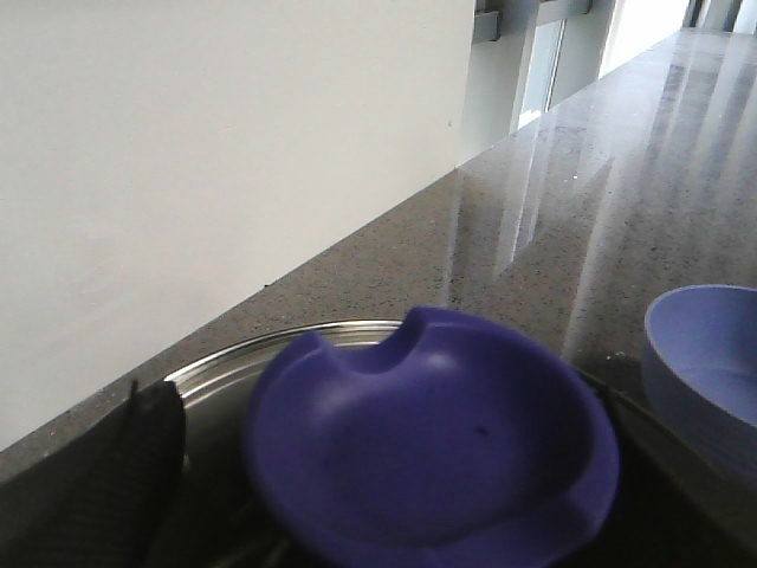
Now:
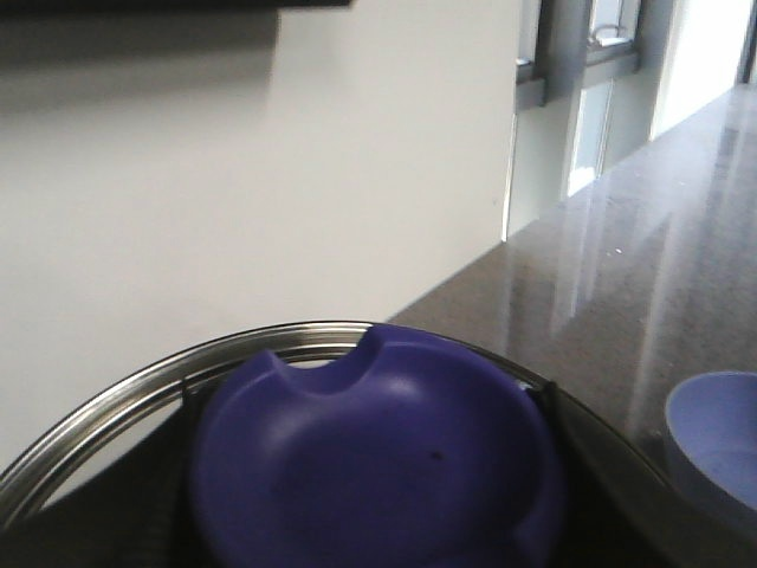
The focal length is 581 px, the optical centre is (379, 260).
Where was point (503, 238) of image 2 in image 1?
[456, 165]
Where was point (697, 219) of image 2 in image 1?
[651, 148]
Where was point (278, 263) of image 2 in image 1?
[203, 168]
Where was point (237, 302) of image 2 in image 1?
[153, 211]
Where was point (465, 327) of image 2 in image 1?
[418, 252]
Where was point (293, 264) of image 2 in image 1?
[222, 171]
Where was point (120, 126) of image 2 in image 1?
out of view
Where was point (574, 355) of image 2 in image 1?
[533, 279]
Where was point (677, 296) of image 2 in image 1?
[635, 221]
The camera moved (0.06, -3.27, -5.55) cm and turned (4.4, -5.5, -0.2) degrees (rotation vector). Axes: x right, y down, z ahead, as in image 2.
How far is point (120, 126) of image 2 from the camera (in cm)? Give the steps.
Match in image 1: out of view, so can't triangulate
Depth by eye: about 32.6 cm
